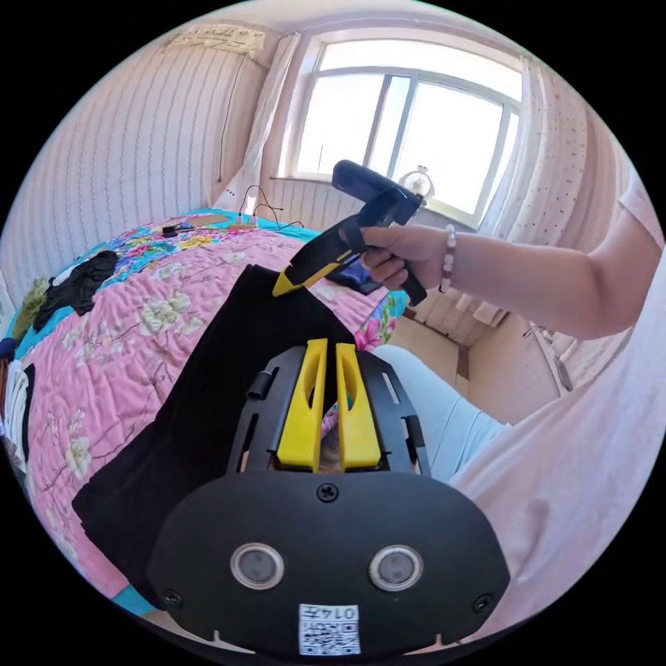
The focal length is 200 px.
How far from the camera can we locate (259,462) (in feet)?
0.188

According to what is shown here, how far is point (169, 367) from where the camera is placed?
380mm

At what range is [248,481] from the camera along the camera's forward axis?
0.047m

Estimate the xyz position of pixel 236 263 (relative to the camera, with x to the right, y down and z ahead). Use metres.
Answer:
(-0.448, -0.350, 0.793)

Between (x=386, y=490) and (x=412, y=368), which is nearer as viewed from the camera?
(x=386, y=490)

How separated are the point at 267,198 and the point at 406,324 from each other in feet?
7.723

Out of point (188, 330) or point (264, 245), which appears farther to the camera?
point (264, 245)

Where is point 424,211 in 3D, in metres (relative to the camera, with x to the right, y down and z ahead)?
(0.809, -1.155, 1.431)

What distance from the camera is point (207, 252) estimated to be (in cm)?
84.3

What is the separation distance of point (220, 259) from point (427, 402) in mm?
1008

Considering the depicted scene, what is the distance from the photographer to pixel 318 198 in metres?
1.808

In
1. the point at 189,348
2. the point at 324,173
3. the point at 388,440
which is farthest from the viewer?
the point at 324,173

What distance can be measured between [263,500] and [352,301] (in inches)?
27.87

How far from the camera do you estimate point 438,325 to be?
197.5cm

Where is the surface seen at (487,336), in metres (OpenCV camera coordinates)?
(1.480, -0.037, 1.567)

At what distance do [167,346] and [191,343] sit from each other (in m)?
0.080

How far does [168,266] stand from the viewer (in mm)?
685

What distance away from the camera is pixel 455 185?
1.305 metres

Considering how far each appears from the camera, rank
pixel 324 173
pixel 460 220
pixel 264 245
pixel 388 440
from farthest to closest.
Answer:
1. pixel 324 173
2. pixel 460 220
3. pixel 264 245
4. pixel 388 440

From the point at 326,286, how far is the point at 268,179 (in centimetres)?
226.4

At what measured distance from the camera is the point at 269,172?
5.935 feet

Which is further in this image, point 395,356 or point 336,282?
point 336,282

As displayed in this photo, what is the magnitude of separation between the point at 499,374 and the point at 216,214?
2.894m
